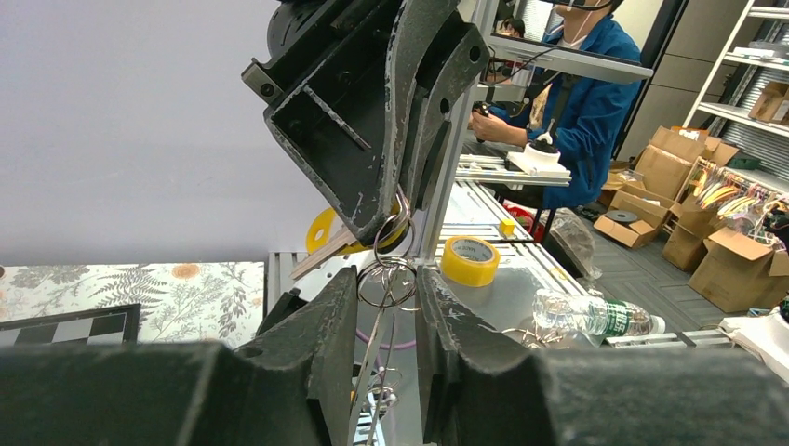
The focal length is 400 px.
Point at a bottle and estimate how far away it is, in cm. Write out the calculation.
Pixel: (590, 315)
Endpoints: (533, 308), (664, 326)
Size in the image = sqrt((664 - 533)^2 + (326 - 308)^2) = 132 px
Actual size: about 22.4 cm
Depth = focal length * actual size / size in the image = 400 * 22.4 / 132 = 67.9 cm
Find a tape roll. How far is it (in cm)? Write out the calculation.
Pixel: (469, 259)
Endpoints: (443, 254), (497, 269)
Size in the image = sqrt((497 - 443)^2 + (269 - 254)^2) = 56 px
Actual size: about 10.2 cm
Depth = focal length * actual size / size in the image = 400 * 10.2 / 56 = 72.9 cm
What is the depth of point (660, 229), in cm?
304.9
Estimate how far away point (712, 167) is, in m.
2.94
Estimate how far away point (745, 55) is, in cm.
311.8
